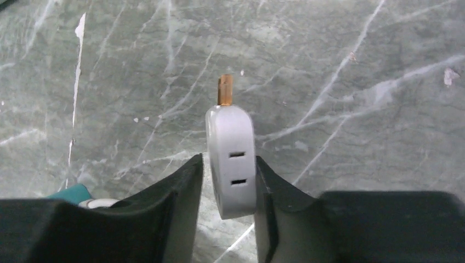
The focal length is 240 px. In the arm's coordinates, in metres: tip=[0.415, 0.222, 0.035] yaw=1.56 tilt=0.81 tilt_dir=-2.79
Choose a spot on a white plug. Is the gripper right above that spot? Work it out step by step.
White plug: at (230, 126)
Where the gripper would land: (239, 153)
Offset right in the image ≈ 0.017 m, after correcting for the viewing angle (in raw pixels, the point is left of the landing spot)
Offset up in the image ≈ 0.025 m
Image right, in the arm's axes = (cos(yaw), sin(yaw)) = (cos(1.56), sin(1.56)) = (0.011, 1.000)
Image up, in the arm's axes = (-sin(yaw), cos(yaw)) = (-1.000, 0.011)
Move = offset right × image right + offset up × image up = 0.017 × (0.011, 1.000) + 0.025 × (-1.000, 0.011) = (-0.025, 0.017) m
Target = tip + move = (0.415, 0.222) + (-0.025, 0.017) = (0.390, 0.239) m
Distance to move = √((-0.025)² + 0.017²) = 0.030 m
Lined up (within 0.02 m)? 0.030 ≥ 0.02, so no
